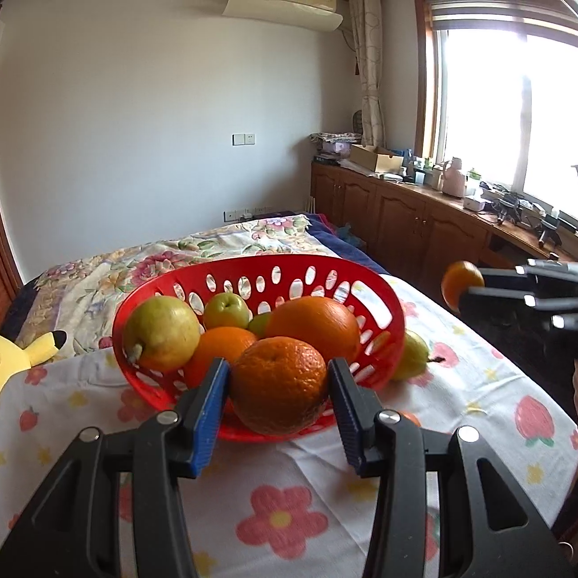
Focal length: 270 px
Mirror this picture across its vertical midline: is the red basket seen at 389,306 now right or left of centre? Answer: left
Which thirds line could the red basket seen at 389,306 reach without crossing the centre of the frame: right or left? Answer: right
